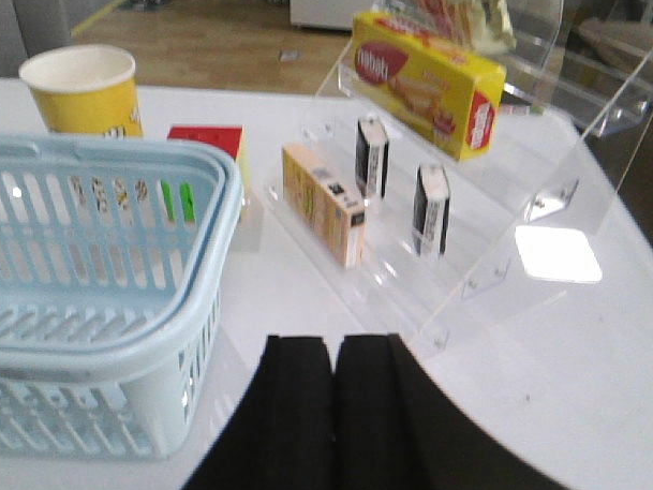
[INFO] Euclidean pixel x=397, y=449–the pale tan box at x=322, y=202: 506 mm
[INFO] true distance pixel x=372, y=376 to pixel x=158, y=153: 379 mm
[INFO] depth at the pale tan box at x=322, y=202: 581 mm
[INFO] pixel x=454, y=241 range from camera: 639 mm
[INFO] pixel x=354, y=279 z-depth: 587 mm
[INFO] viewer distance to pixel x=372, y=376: 100 mm
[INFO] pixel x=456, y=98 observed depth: 474 mm
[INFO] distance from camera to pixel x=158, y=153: 435 mm
